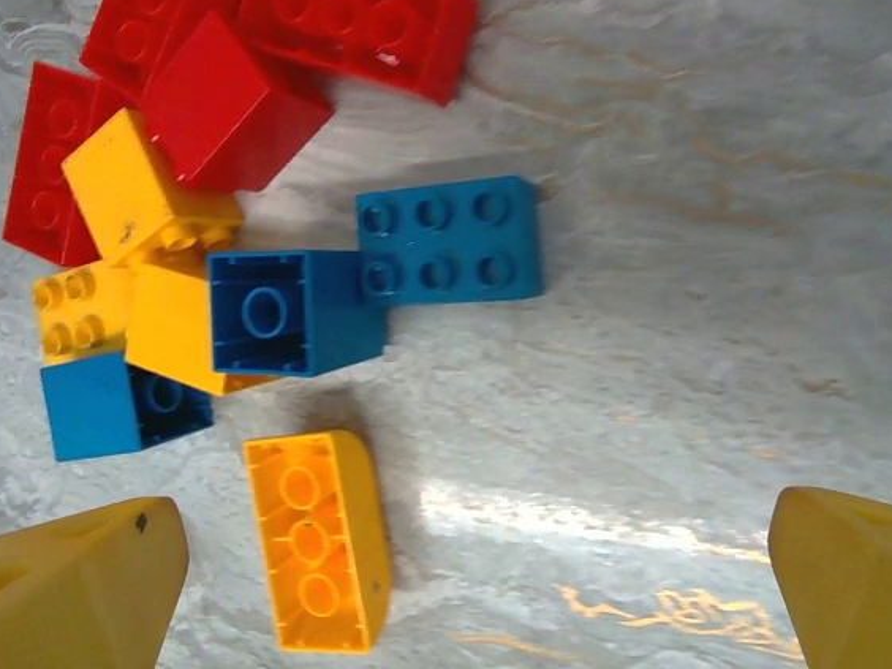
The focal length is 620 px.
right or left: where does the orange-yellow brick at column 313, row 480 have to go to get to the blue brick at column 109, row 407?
left

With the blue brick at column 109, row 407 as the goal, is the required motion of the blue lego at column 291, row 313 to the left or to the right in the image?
left

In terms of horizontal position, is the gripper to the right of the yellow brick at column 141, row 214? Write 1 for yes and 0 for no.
1

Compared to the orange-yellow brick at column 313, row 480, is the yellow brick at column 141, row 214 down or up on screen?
up

